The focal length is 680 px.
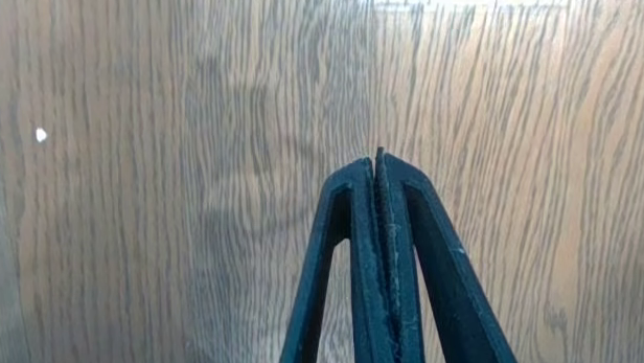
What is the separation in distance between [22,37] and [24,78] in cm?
2.7

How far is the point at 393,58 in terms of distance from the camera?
447mm

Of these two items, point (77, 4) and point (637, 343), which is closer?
point (77, 4)

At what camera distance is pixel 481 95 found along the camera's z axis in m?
0.455

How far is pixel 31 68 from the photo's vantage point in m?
0.445

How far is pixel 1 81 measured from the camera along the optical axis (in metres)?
0.447

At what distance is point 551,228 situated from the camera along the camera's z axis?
0.482 metres

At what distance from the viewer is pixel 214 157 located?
1.520 ft

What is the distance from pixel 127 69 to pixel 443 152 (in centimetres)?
22.0

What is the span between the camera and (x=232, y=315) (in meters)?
0.497

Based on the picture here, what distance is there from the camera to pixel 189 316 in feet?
1.630

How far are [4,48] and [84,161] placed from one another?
0.088 m

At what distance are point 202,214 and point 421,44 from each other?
190 mm

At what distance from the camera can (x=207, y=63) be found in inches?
17.54

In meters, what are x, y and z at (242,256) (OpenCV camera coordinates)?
(-0.058, 0.054, 0.484)

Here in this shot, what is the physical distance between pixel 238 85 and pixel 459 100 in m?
0.148

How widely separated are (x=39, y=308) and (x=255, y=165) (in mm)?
195

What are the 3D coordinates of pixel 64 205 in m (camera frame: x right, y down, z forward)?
(-0.181, 0.017, 0.471)

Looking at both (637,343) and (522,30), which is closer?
(522,30)

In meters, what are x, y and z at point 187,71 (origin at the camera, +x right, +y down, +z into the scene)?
(-0.089, -0.073, 0.447)
